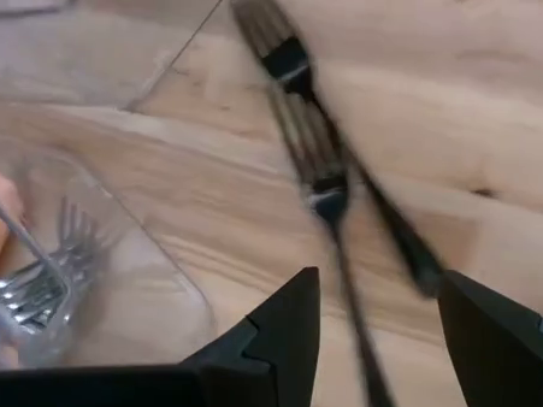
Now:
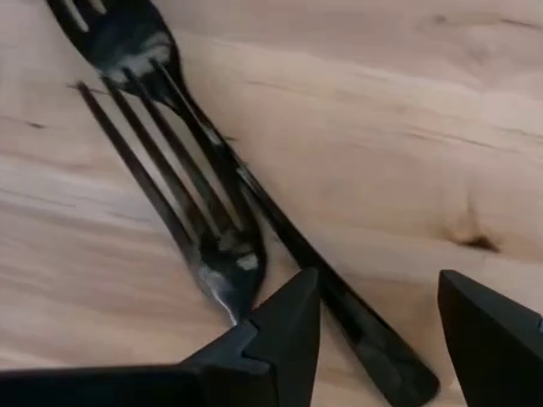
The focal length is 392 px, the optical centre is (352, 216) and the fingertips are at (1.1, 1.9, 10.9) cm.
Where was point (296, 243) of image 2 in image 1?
[372, 186]
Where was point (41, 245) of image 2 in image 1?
[218, 178]
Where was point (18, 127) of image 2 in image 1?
[214, 109]
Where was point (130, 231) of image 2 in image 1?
[270, 172]
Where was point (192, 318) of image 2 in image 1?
[300, 229]
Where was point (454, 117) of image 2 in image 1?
[472, 112]
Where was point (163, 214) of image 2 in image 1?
[291, 164]
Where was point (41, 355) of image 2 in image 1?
[213, 248]
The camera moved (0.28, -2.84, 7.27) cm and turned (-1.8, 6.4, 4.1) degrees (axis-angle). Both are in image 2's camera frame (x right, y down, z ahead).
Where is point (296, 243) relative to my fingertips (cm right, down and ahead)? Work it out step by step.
Match in image 1: (372, 186)
Lens distortion: small
With the camera's turn undone = (372, 186) rotated by (1.8, -6.4, -4.1) degrees = (326, 174)
Parallax in y = 174 - 243 = -69 px
Pixels from centre = 174 - 216 = -42 px
Depth = (focal length * move down - pixels from centre * move ahead) / parallax = (392 * (-2.84) - (-42) * 7.27) / (-69) = (-1113.28 - (-305.34)) / (-69) = -807.94 / (-69) = 11.7 cm
Right of the camera = (x - centre x) * depth / focal length = (296 - 352) * 11.7 / 392 = -1.7 cm
Down from the camera = (y - centre y) * depth / focal length = (243 - 216) * 11.7 / 392 = 0.8 cm
From the fingertips = (right, down, depth) - fingertips = (-1.7, 0.8, 11.7) - (1.1, 1.9, 10.9) = (-2.8, -1.1, 0.8) cm
Would the fingertips close on that exact spot? maybe
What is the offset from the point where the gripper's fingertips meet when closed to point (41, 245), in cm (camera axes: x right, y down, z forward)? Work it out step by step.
Match in image 1: (218, 178)
Lens distortion: small
With the camera's turn undone = (218, 178) rotated by (1.8, -6.4, -4.1) degrees = (163, 175)
Parallax in x = 163 - 41 = 122 px
Pixels from centre = 163 - 352 = -189 px
Depth = (focal length * move right - pixels from centre * move ahead) / parallax = (392 * 0.28 - (-189) * 7.27) / 122 = (109.76 - (-1374.03)) / 122 = 1483.79 / 122 = 12.2 cm
Right of the camera ≈ -9.9 cm
Down from the camera ≈ 0.9 cm
From the fingertips = (right, down, depth) - fingertips = (-9.9, 0.9, 12.2) - (1.1, 1.9, 10.9) = (-11.0, -1.0, 1.3) cm
Would the fingertips close on that exact spot? no
